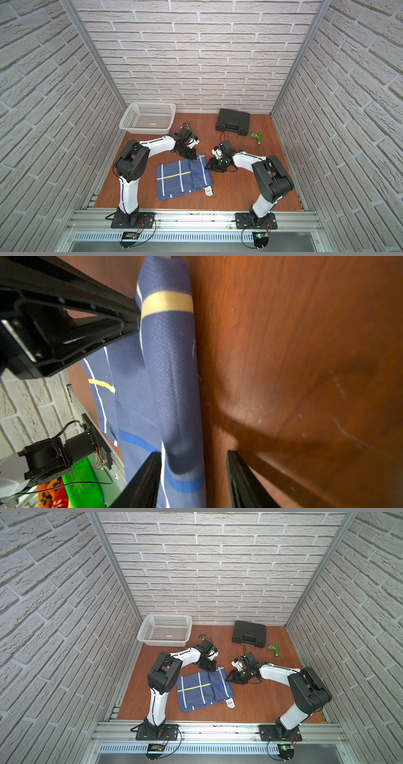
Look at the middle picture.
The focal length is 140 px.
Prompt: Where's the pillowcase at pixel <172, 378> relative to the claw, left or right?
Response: left

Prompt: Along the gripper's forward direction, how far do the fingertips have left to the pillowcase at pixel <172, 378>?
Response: 9 millimeters

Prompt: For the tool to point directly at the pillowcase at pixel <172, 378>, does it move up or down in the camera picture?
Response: up

